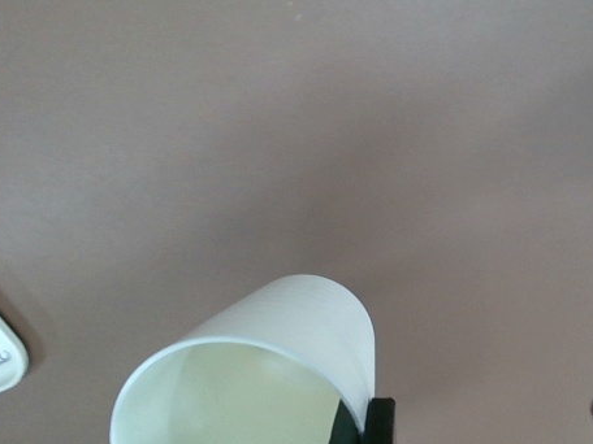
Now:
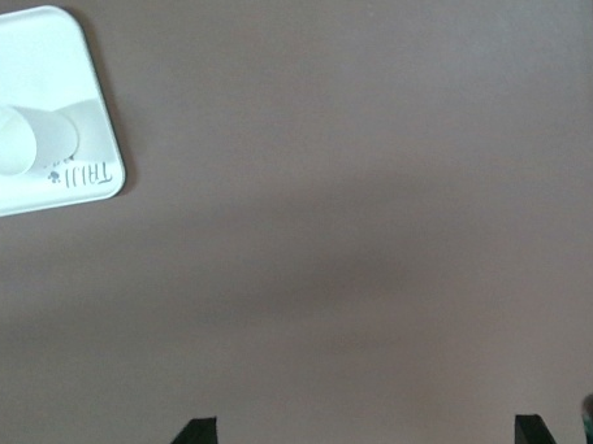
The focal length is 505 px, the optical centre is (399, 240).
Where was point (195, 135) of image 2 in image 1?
[99, 271]
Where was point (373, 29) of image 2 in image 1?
[307, 40]
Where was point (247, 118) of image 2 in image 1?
[163, 228]
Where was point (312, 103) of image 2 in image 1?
[250, 180]
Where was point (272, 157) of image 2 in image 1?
[219, 272]
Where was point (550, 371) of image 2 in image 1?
out of view
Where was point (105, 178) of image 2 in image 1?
[1, 358]
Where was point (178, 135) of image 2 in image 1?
[76, 277]
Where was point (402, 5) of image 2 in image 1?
out of view
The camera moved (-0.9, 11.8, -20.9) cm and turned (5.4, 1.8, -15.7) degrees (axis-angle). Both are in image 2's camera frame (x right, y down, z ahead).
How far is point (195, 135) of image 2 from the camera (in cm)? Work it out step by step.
In image 1: (99, 271)
Lens distortion: small
Corrected for the turn = (99, 271) rotated by (-5.4, -1.8, 15.7) degrees = (73, 233)
Shift in x = 73 - 195 = -122 px
Pixels from centre = 73 - 399 = -326 px
Depth = (focal length * move right - pixels from centre * move ahead) / shift = (505 * (-0.9) - (-326) * (-20.9)) / (-122) = (-454.5 - 6813.4) / (-122) = -7267.9 / (-122) = 59.6 cm
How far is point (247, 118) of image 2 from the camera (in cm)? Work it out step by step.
In image 1: (163, 228)
Lens distortion: small
Corrected for the turn = (163, 228) rotated by (-5.4, -1.8, 15.7) degrees = (150, 209)
Shift in x = 150 - 247 = -97 px
Pixels from centre = 150 - 399 = -249 px
Depth = (focal length * move right - pixels from centre * move ahead) / shift = (505 * (-0.9) - (-249) * (-20.9)) / (-97) = (-454.5 - 5204.1) / (-97) = -5658.6 / (-97) = 58.3 cm
